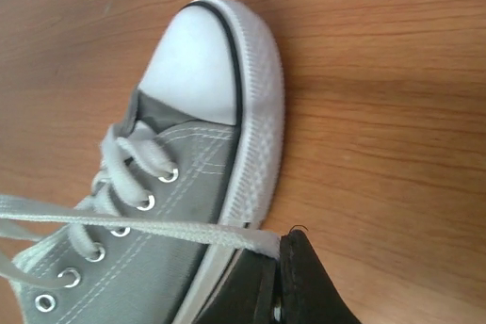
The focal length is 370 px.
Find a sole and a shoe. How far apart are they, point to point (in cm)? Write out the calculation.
Sole: pixel (255, 171), depth ≈ 15.6 cm
Shoe: pixel (142, 255), depth ≈ 15.7 cm
Difference across the image ≈ 6.1 cm
Depth difference = 15.7 - 15.6 = 0.1 cm
Total distance = √(difference across the image² + depth difference²) = √(6.1² + 0.1²) = 6.1 cm
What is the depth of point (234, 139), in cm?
15.4
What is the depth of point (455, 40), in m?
0.134
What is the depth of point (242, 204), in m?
0.156
